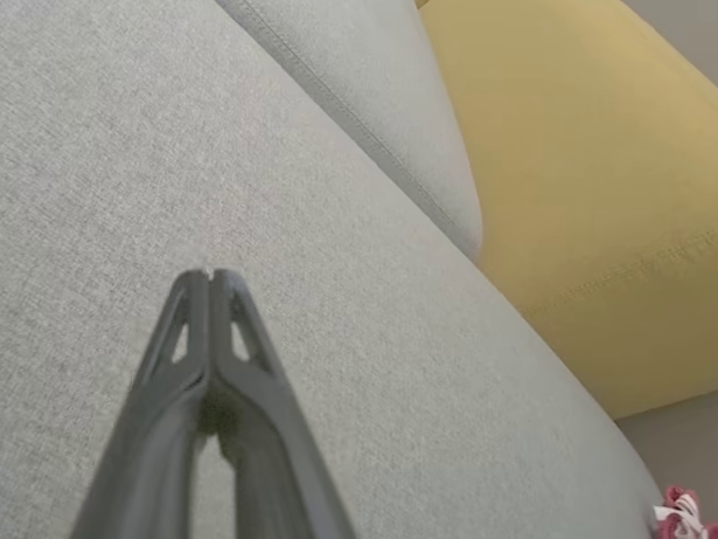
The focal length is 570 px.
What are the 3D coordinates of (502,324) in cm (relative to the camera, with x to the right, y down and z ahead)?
(11.3, 4.4, 51.4)

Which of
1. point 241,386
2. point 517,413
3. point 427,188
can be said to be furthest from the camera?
point 427,188

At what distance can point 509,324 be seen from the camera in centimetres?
53.6

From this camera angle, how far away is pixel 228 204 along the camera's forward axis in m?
0.257

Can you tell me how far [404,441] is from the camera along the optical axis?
11.40 inches

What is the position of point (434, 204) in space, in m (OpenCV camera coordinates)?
(0.090, -0.082, 0.752)

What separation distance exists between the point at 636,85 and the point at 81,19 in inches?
35.59

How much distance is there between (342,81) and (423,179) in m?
0.163

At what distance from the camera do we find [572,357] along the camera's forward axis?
85.9 centimetres

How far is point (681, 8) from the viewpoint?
1494 mm

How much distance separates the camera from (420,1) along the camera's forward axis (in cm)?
168.6

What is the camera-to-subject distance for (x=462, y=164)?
0.878 meters

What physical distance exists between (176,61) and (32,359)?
0.191 m

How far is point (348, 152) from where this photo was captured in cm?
43.9

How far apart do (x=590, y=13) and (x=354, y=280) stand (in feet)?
3.427

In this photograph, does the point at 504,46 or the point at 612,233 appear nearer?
the point at 612,233

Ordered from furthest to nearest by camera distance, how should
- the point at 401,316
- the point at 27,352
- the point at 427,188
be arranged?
the point at 427,188 → the point at 401,316 → the point at 27,352

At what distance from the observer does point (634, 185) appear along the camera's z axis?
2.716 feet

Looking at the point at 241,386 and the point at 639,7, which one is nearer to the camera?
the point at 241,386

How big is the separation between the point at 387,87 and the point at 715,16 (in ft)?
3.458

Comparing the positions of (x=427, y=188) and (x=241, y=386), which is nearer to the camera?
(x=241, y=386)

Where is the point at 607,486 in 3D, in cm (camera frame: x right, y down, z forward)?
(19.2, 17.2, 52.1)

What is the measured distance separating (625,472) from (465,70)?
2.881 ft
